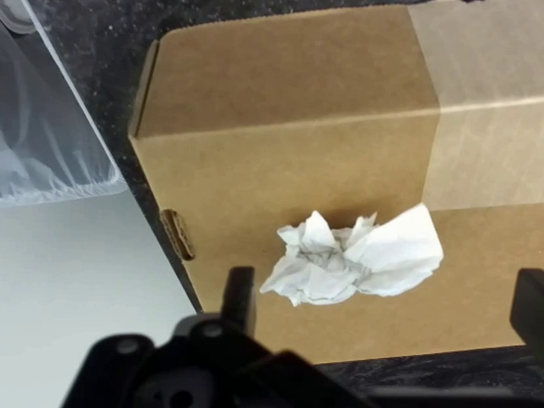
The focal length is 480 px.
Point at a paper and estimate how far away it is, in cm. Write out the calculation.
Pixel: (367, 259)
Endpoints: (279, 260), (442, 249)
Size in the image = sqrt((442 - 279)^2 + (260 - 249)^2) = 163 px
Real size ≈ 7.0 cm
Depth = focal length * real size / size in the image = 480 * 7.0 / 163 = 20.6 cm
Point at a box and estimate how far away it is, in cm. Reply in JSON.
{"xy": [512, 112], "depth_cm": 18.7}
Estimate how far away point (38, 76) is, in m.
0.606
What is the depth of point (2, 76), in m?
0.589
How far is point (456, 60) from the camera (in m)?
0.201
